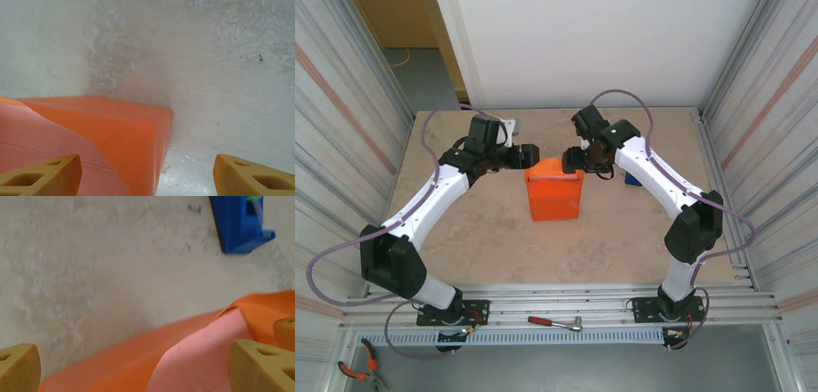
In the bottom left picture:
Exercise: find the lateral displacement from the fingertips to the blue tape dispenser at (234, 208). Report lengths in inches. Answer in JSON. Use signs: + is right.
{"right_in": 6.5}
